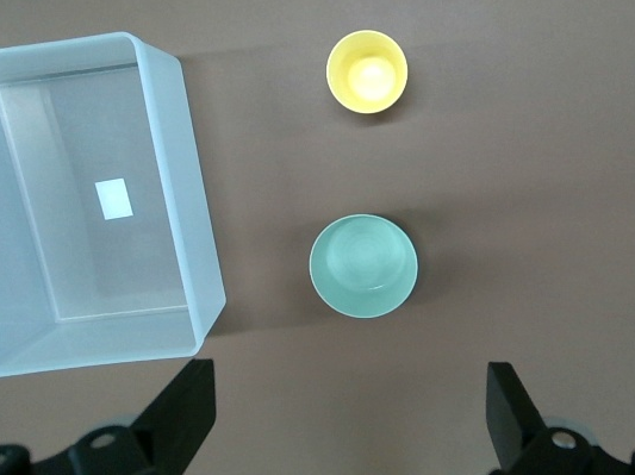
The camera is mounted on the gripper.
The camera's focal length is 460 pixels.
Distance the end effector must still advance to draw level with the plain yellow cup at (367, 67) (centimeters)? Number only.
36.1
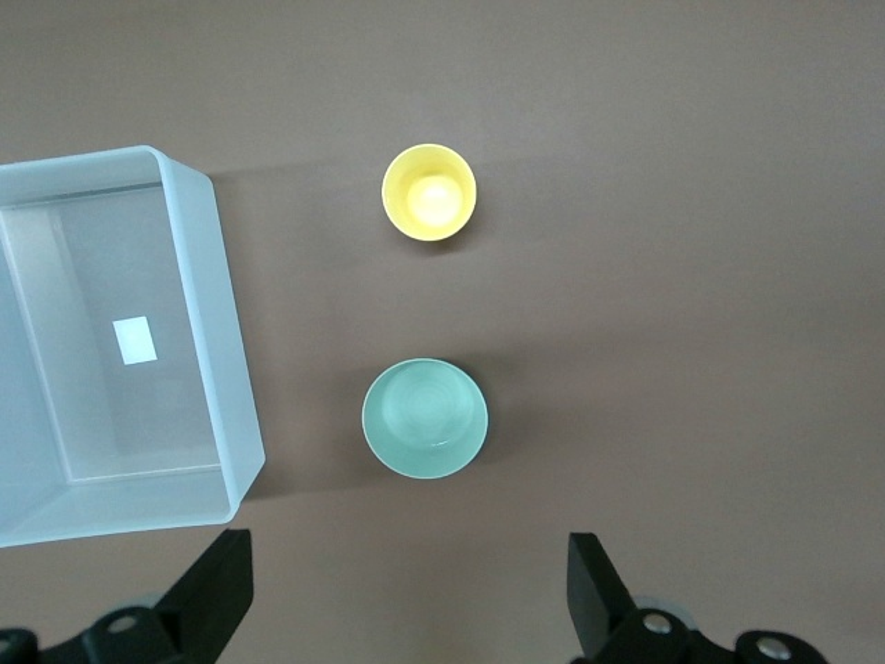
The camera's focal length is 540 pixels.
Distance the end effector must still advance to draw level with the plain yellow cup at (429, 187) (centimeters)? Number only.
36.0
